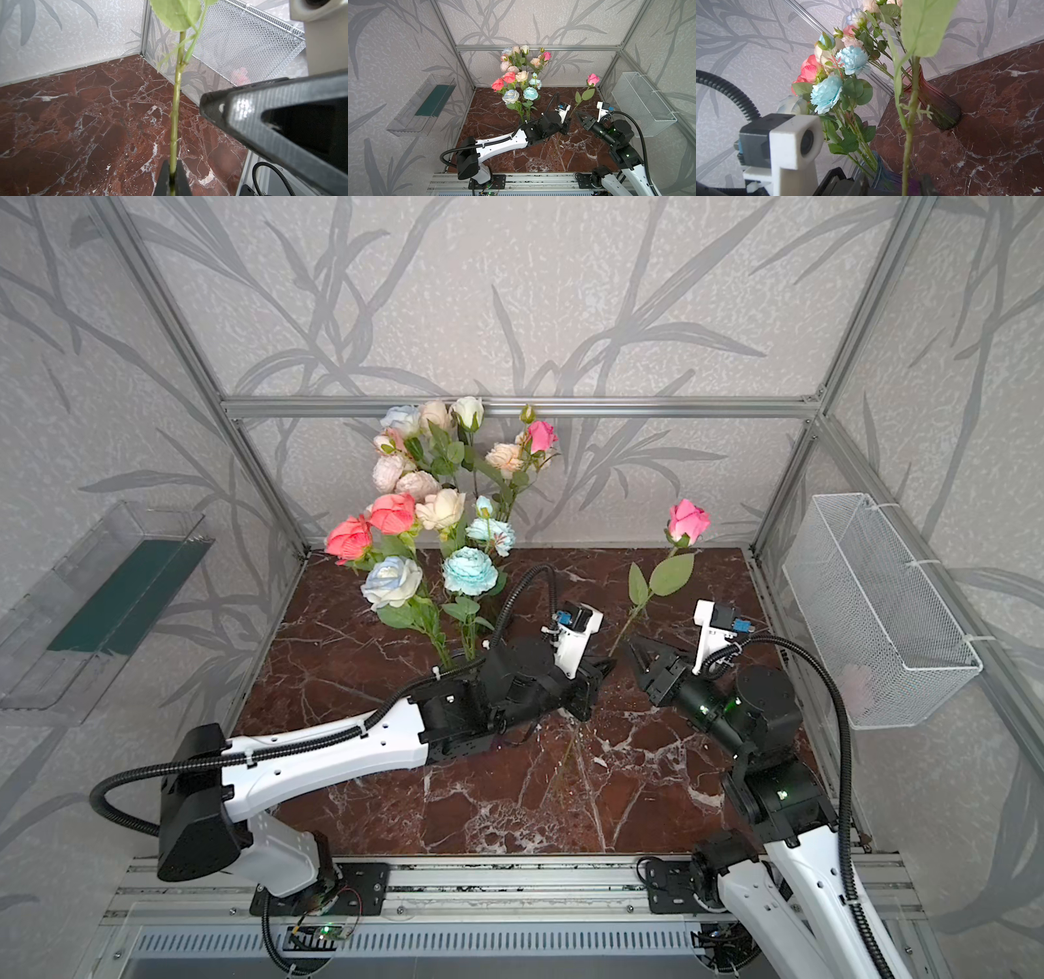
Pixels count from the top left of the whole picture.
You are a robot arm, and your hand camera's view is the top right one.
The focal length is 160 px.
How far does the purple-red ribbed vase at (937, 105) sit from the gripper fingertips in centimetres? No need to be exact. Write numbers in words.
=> Forty-two centimetres.
